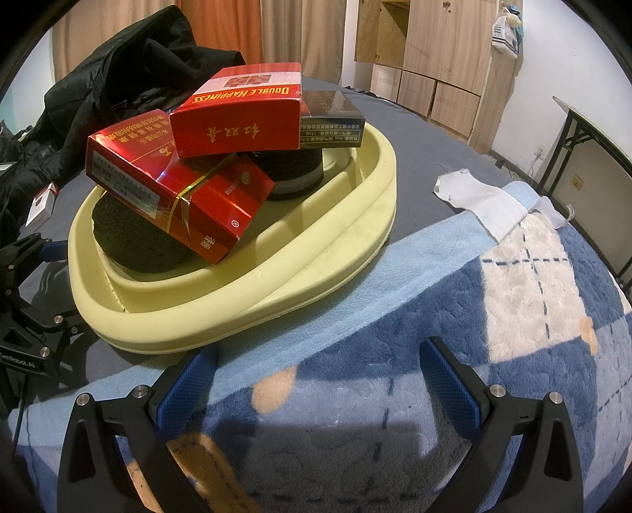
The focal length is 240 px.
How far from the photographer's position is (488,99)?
100.8cm

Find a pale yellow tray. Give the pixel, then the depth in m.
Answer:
(324, 272), 0.094 m

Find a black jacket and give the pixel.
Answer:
(130, 75)

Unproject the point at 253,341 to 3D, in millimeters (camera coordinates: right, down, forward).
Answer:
(-30, 32, 106)

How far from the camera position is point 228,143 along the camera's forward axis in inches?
3.24

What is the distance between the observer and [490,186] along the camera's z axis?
6.99 inches

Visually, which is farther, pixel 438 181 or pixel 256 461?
pixel 438 181

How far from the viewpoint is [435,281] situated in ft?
0.402

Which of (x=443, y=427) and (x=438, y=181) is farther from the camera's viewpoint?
(x=438, y=181)

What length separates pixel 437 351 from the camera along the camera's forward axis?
0.090 m

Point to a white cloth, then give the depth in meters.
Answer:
[485, 201], 0.162 meters

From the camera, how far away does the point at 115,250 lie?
0.111 meters

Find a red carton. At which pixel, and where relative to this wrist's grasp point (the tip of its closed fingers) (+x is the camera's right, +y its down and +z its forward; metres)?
[178, 177], offset (-0.058, -0.074, -0.047)

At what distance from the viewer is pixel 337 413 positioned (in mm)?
89

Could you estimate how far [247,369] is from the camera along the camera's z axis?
99 mm

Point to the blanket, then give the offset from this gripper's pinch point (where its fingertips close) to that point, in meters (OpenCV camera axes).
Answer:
[434,315], offset (0.057, -0.014, -0.017)

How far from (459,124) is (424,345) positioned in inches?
70.50

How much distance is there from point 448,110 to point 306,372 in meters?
1.866

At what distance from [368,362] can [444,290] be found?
0.058m

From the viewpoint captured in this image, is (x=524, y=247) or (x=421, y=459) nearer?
(x=421, y=459)

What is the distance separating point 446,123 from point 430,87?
0.306 meters

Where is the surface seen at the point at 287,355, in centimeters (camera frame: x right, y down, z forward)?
(-1.4, 3.8, 10.3)
